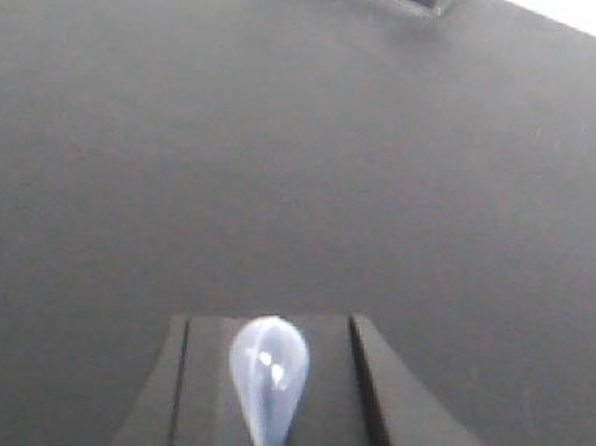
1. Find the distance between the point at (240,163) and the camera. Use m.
Around 0.355 meters.
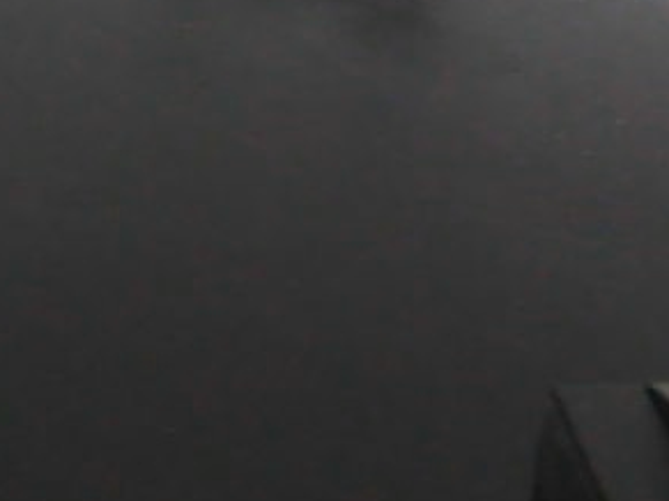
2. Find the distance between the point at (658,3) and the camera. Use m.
Around 0.626 meters.
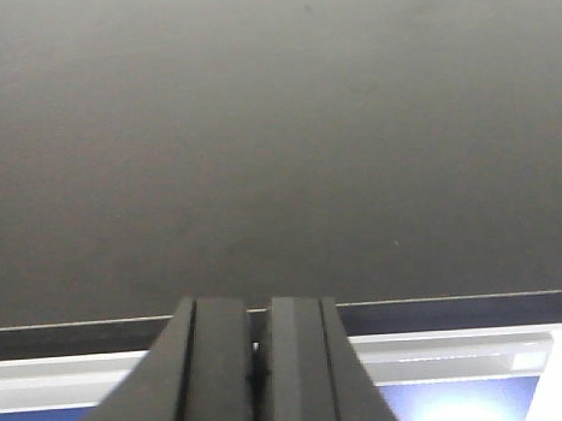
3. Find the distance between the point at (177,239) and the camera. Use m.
Around 0.333 meters.
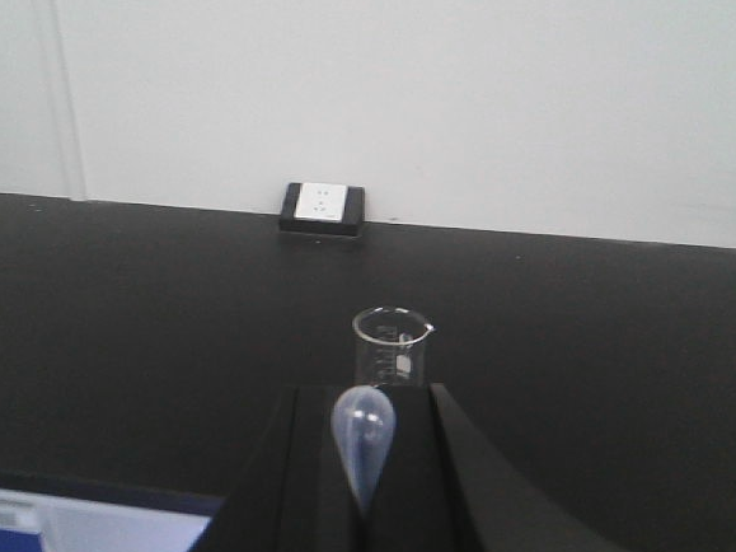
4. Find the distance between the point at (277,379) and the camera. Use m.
Around 0.707 meters.
